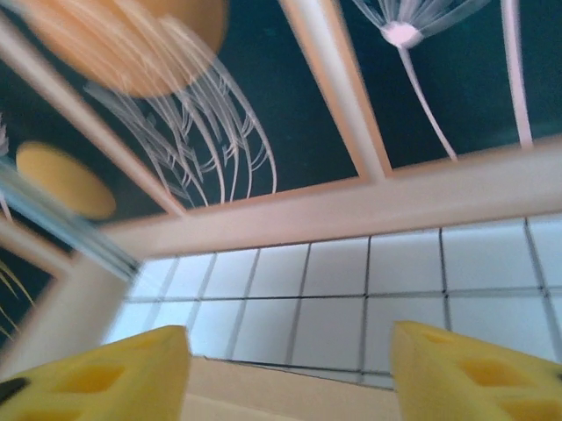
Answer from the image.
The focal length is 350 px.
please estimate depth for the spot at column 186, row 87
Report lengths in cm.
I'd estimate 40.5 centimetres.

Say the depth of the spot at column 123, row 383. Report lengths in cm.
It's 6.3 centimetres away.

camera to the spot at column 556, row 266 distance pls
Report lengths in cm.
Roughly 38.8 centimetres from the viewpoint.

Which one is farther, camera-wise: the spot at column 526, row 114 or the spot at column 322, row 283?
It's the spot at column 322, row 283.

Which is nearer to the camera, would you say: the spot at column 560, row 231 or the spot at column 338, row 389?
That would be the spot at column 338, row 389.

